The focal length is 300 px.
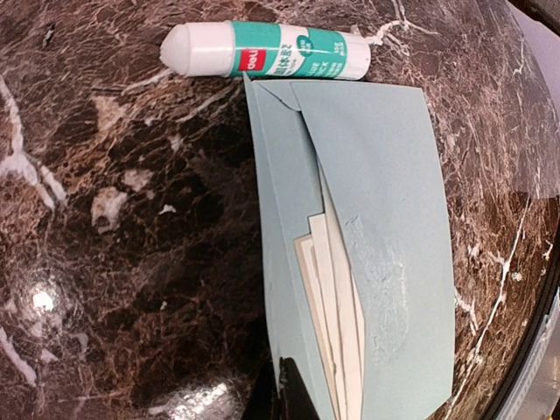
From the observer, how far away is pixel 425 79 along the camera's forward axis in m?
0.171

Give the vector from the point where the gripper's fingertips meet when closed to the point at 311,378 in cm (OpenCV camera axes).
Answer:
(1.5, 2.0, 2.6)

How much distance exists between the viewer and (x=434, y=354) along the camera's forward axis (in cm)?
15.8

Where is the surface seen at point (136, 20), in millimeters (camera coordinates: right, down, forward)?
(-58, -81, 102)

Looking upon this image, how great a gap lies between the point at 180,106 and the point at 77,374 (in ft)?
0.369

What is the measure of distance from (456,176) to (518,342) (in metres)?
0.221

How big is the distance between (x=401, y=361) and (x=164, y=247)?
0.137 meters

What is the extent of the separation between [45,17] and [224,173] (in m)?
0.110

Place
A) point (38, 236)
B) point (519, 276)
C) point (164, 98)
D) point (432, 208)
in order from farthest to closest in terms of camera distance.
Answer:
point (519, 276)
point (432, 208)
point (164, 98)
point (38, 236)

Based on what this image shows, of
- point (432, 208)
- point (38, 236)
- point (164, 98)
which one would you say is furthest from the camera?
point (432, 208)

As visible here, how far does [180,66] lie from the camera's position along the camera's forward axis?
0.098 metres

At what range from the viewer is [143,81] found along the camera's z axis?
103 mm

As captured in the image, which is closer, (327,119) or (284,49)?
(284,49)

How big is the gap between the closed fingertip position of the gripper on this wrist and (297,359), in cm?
2.5

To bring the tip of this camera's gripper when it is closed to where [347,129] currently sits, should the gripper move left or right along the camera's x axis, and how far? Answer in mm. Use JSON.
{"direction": "right", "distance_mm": 32}

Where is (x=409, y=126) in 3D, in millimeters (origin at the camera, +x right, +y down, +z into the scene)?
(77, -47, 152)

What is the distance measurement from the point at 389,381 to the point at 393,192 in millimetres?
103

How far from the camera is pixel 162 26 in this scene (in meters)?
0.106

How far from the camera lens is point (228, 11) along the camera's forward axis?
4.67 inches

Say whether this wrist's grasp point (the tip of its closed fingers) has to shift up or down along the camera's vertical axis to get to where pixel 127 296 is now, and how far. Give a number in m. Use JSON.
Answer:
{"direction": "up", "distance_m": 0.023}

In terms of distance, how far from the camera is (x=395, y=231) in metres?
0.142

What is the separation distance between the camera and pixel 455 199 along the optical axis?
17.3 cm

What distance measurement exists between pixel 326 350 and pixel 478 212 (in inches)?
6.11

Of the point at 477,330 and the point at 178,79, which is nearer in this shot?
the point at 178,79

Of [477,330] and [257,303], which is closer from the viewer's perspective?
[257,303]

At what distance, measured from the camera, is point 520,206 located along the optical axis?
0.225 m

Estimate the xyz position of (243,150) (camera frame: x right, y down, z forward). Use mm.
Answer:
(-12, -24, 118)
